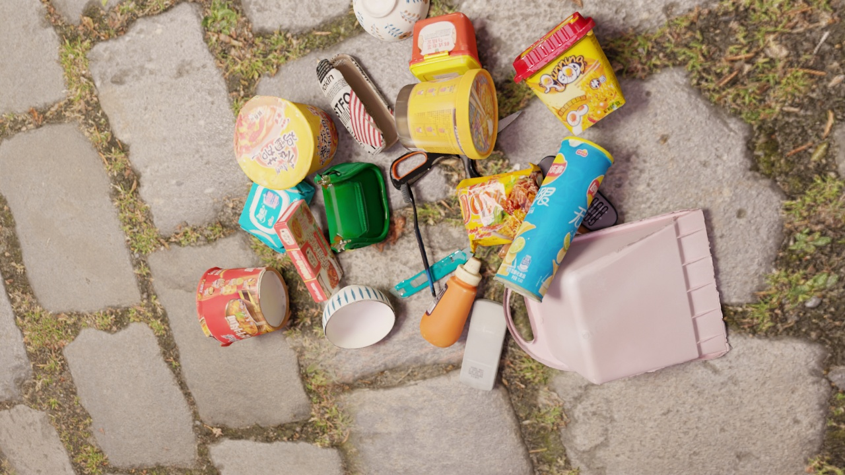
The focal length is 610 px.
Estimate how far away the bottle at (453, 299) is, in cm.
93.8
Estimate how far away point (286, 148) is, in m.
0.883
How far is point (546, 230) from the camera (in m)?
0.753
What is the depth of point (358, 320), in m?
0.953
